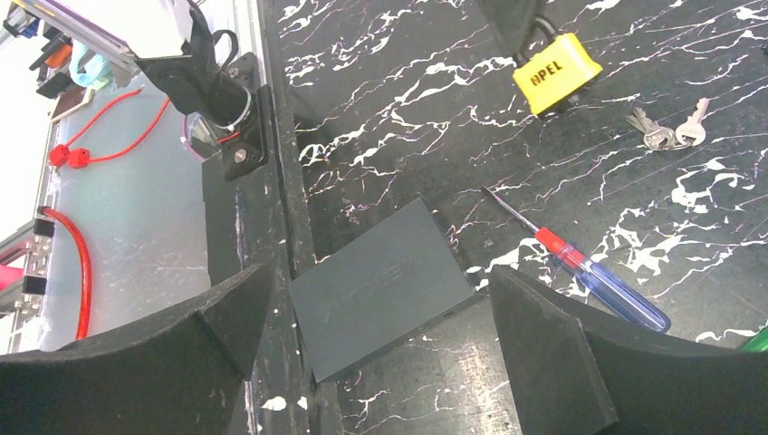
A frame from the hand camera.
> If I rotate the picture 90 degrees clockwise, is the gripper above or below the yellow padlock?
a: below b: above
b
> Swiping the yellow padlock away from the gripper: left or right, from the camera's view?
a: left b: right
b
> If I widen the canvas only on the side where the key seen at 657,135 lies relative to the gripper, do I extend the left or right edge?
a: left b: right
b
